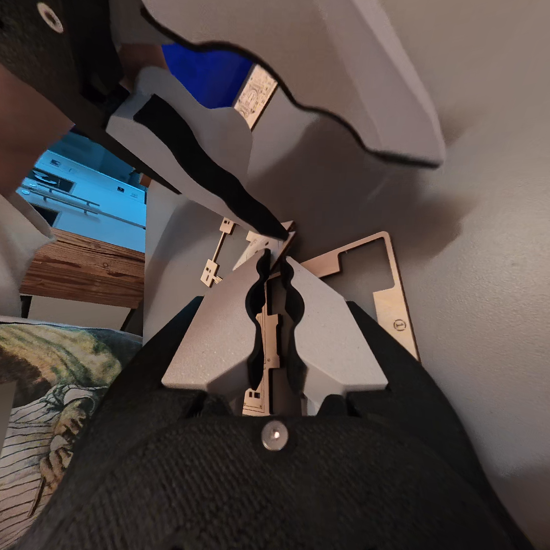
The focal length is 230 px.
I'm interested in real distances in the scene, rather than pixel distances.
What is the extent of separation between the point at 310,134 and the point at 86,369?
383mm

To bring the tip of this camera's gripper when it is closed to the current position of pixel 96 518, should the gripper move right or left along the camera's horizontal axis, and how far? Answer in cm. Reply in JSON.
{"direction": "left", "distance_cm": 3.0}

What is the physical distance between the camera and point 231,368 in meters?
0.07

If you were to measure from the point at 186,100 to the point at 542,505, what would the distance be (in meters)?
0.19

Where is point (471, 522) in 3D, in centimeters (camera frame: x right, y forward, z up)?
(3.3, 3.9, -4.2)

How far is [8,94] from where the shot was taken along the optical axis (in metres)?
0.16

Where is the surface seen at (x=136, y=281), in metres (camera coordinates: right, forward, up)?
(-0.520, 0.867, -0.023)

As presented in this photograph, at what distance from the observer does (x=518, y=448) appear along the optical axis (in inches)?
2.71

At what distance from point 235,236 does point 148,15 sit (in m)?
0.17

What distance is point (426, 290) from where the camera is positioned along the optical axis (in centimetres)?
9.7

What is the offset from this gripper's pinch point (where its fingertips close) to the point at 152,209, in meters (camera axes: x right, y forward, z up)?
(-0.299, 0.412, 0.146)

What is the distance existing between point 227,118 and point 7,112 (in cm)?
17.2

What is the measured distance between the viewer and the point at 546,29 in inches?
3.51

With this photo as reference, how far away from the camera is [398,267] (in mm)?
107

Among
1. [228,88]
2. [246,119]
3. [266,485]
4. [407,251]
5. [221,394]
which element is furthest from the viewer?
[228,88]

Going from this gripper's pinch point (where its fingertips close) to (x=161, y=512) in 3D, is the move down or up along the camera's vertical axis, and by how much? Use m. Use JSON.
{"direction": "down", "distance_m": 0.055}

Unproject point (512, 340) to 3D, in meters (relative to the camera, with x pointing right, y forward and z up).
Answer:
(0.077, 0.075, -0.021)

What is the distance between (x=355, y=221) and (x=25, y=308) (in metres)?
3.36

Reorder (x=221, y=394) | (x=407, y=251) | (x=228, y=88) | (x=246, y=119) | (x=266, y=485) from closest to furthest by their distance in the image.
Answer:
(x=266, y=485) → (x=221, y=394) → (x=407, y=251) → (x=246, y=119) → (x=228, y=88)

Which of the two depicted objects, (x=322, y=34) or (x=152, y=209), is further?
(x=152, y=209)

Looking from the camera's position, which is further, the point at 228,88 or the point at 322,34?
the point at 228,88

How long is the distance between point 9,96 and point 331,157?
227 millimetres

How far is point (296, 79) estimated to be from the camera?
6.0 cm

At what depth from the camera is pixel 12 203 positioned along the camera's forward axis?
9.55 inches

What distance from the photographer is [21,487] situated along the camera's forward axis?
0.21 meters

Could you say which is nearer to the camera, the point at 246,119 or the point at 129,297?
the point at 246,119

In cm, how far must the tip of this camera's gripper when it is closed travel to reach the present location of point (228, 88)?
30.1
